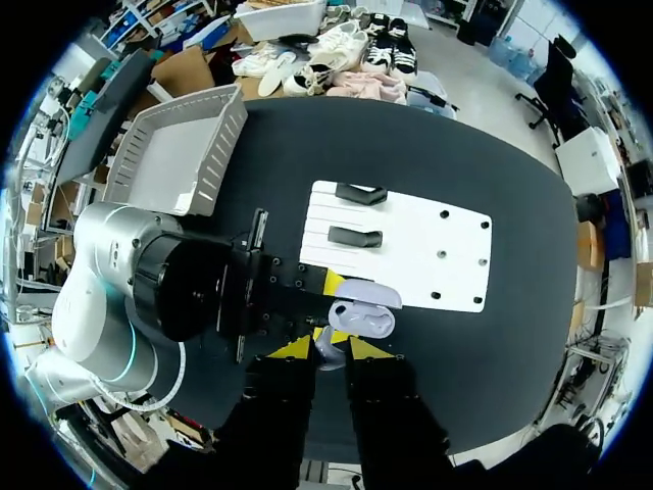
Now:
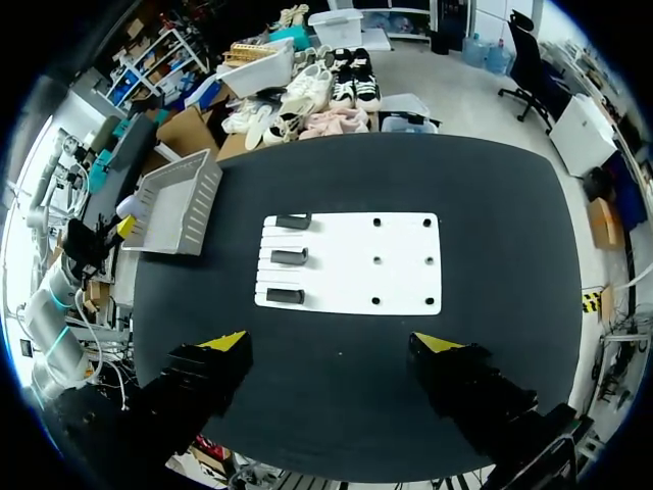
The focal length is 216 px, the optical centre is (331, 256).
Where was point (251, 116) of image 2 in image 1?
[269, 61]
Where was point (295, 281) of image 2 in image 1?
[350, 264]
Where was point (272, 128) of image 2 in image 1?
[297, 76]
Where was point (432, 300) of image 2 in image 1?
[480, 300]
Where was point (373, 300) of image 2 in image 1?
[433, 295]
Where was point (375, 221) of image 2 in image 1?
[444, 212]
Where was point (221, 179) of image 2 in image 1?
[246, 123]
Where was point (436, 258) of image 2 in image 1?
[488, 261]
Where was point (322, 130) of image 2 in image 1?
[358, 91]
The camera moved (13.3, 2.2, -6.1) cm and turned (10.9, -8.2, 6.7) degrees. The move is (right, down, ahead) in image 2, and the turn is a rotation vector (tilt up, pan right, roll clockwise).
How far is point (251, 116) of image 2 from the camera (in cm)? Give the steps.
In image 1: (269, 61)
Lens distortion: too large to triangulate
Estimated depth ~ 77.7 cm
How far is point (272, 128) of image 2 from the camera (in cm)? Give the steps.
In image 1: (297, 76)
Lens distortion: too large to triangulate
Estimated depth ~ 68.6 cm
